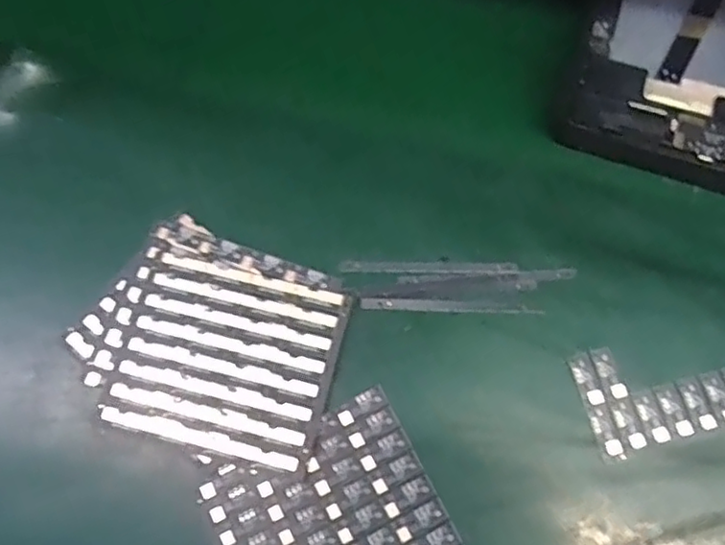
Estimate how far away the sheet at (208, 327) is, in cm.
34.2
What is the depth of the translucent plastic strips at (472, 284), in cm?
35.2
